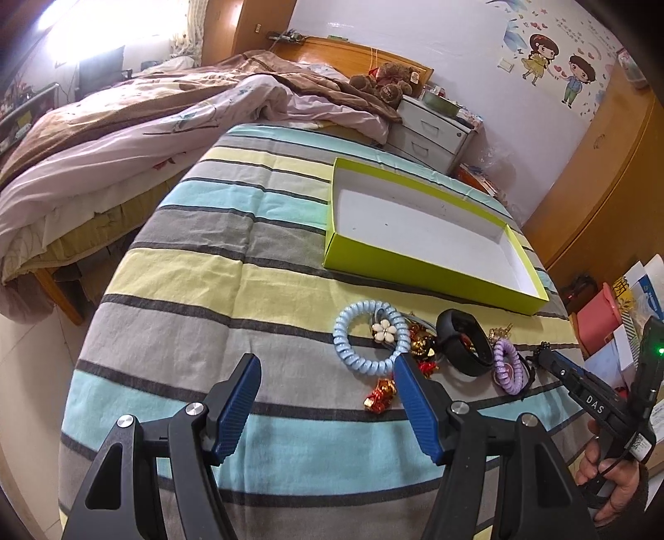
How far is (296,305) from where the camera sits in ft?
0.562

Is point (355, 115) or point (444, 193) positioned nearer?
point (444, 193)

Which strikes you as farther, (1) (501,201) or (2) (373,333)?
(1) (501,201)

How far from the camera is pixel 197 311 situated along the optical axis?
143mm

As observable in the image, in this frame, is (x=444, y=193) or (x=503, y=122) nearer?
(x=444, y=193)

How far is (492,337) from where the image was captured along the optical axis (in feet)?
0.680

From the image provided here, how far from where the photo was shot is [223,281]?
163 millimetres

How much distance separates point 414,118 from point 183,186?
4.224 ft

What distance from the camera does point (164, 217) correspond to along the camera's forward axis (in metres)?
0.183

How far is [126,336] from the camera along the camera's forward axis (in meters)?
0.118

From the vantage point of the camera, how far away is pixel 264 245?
194 mm

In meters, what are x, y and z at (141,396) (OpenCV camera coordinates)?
(-0.102, 0.058, 0.102)

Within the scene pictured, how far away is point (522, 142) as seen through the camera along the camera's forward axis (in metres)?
1.050

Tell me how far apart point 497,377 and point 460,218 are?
231 millimetres

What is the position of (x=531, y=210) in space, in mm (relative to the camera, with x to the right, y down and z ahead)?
(1369, -541, 1259)

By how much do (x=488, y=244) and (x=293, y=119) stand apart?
0.781 m

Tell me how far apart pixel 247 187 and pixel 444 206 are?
25.1 centimetres
